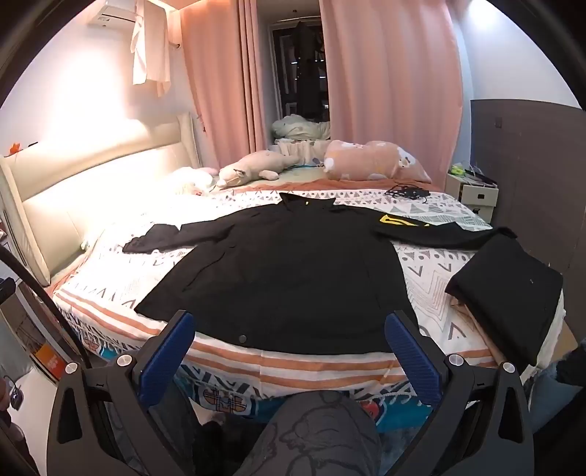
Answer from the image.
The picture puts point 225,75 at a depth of 1.44 m.
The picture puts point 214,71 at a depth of 1.42 m.
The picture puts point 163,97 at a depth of 1.41 m.
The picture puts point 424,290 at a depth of 0.41 m.
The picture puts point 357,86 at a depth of 1.38 m.
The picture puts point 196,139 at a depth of 1.76 m.
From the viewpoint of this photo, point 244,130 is 1.66 m away.
